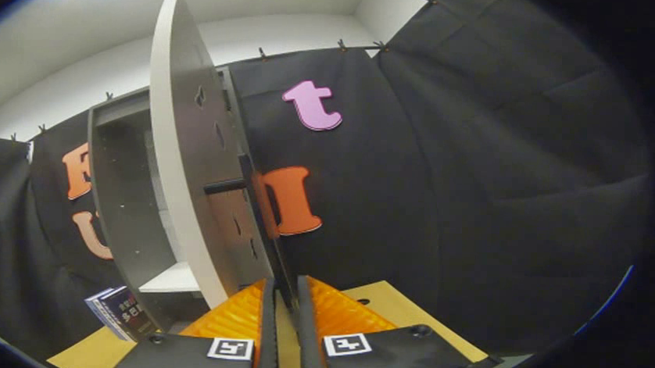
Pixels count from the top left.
### Give me the depth of the spot at x=126, y=237.
Options: 9.6 inches | 19.8 inches
19.8 inches

### Please report the distance between the lens and the spot at x=388, y=103.
Options: 73.3 inches | 39.6 inches
39.6 inches

### What's the camera depth reading for the spot at x=71, y=276?
Options: 6.3 inches | 28.2 inches | 59.7 inches | 13.4 inches
28.2 inches

### Could you check if the spot at x=363, y=138 is closer to the camera than 90 inches?
Options: Yes | No
Yes

### depth from camera for the spot at x=456, y=215
Options: 35.4 inches | 54.2 inches
35.4 inches

### Where along the depth axis is the spot at x=148, y=39, counting from the camera?
Options: 49.9 inches | 92.5 inches
49.9 inches

### Please tell me the depth of the spot at x=333, y=216 as seen from the camera.
Options: 22.2 inches | 37.5 inches
37.5 inches

### Report the point-to-point distance between the spot at x=71, y=276 and the spot at x=363, y=138.
Options: 136.1 inches | 63.9 inches
63.9 inches

